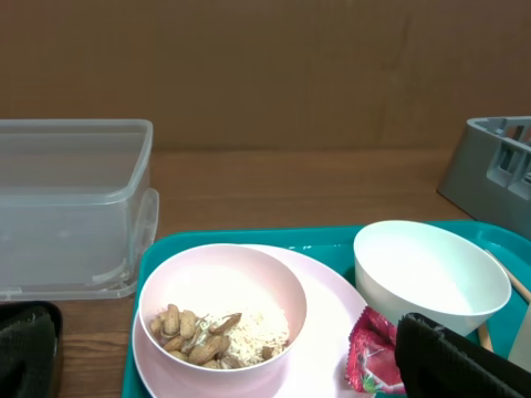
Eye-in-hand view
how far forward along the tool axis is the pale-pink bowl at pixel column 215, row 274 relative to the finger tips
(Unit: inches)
Looks like 7.4 in.

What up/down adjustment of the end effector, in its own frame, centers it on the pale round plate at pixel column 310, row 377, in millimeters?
Move 153 mm down.

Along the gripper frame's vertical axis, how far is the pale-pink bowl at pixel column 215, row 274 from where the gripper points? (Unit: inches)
Move the gripper 5.0 in down.

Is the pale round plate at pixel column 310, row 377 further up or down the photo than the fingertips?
The pale round plate at pixel column 310, row 377 is further down in the photo.

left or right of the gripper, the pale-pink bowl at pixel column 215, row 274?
Left, no doubt.

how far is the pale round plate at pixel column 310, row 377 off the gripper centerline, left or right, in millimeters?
I'd say 60 mm right.

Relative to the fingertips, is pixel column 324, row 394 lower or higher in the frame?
Pixel column 324, row 394 is lower in the frame.

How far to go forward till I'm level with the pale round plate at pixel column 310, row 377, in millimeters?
Close to 102 mm.

